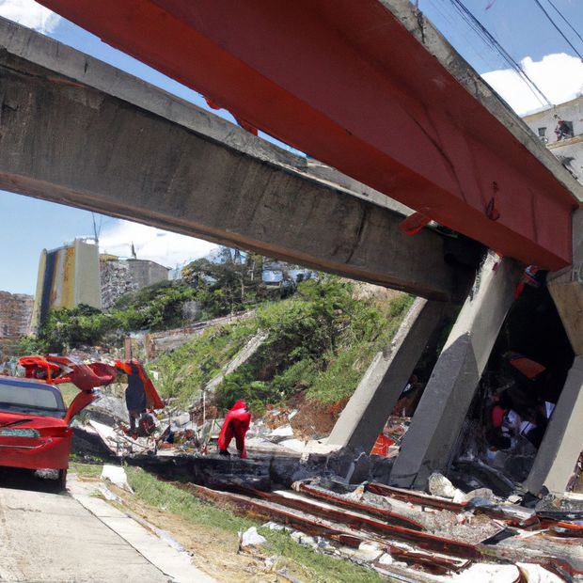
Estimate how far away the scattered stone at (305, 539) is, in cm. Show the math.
Opposite edges: (290, 534), (317, 545)
Actual span ≈ 35.2 cm
Span in pixels = sqrt((317 - 290)^2 + (545 - 534)^2) = 29 px
Focal length ≈ 620 px
Depth = focal length * actual span / span in pixels = 620 * 35.2 / 29 = 752.6 cm
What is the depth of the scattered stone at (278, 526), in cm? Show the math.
Opposite edges: (263, 523), (290, 530)
Actual span ≈ 35.1 cm
Span in pixels = sqrt((290 - 263)^2 + (530 - 523)^2) = 28 px
Depth = focal length * actual span / span in pixels = 620 * 35.1 / 28 = 777.2 cm
